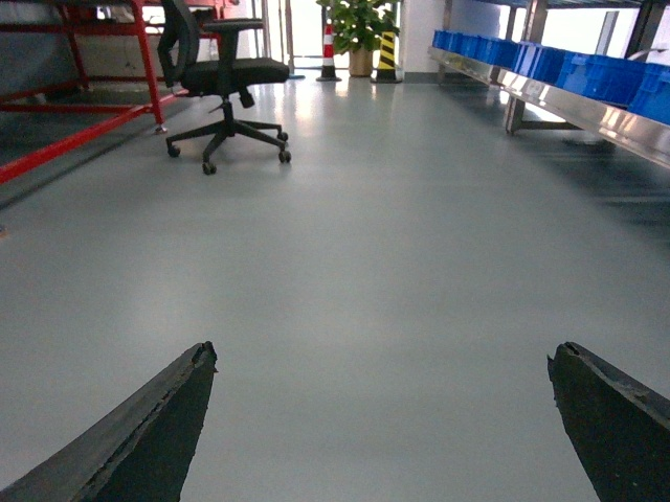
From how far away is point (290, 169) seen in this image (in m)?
2.002

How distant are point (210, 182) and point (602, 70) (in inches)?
62.47

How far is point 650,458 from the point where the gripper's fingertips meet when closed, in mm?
53

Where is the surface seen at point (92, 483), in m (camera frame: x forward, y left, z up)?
(0.063, 0.037, -0.033)

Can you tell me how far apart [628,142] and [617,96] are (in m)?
0.318

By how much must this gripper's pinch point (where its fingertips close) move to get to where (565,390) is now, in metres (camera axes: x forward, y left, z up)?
(-0.008, -0.040, -0.006)

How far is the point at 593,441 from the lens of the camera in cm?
8.5

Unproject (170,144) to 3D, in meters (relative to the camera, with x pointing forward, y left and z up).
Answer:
(2.120, 0.868, 0.590)

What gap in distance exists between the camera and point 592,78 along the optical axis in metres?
1.565

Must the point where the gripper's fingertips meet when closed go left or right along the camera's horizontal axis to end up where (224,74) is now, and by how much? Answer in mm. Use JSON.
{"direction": "left", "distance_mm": 509}

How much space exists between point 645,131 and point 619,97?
0.351 meters

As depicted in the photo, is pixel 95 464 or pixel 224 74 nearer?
pixel 95 464

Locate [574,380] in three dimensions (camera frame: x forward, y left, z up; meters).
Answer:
(0.089, -0.049, -0.025)

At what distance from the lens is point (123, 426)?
0.073 meters

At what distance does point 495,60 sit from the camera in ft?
7.995

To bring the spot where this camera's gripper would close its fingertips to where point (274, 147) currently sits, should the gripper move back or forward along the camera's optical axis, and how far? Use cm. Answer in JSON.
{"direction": "forward", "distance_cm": 220.8}

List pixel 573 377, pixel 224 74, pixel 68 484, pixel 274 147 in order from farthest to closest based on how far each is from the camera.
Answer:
pixel 274 147
pixel 224 74
pixel 573 377
pixel 68 484

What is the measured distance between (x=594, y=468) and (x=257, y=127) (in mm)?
2395

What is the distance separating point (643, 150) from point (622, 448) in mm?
1513

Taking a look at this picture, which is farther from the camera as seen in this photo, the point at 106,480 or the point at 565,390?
the point at 565,390

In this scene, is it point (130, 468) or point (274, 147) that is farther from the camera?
point (274, 147)

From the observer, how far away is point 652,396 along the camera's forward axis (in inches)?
3.05

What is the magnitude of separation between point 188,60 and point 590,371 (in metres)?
2.063

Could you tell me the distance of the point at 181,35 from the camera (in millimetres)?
1751

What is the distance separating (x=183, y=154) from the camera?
2205 millimetres

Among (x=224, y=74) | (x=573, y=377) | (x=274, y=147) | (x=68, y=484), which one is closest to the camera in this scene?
(x=68, y=484)

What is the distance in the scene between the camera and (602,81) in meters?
1.519
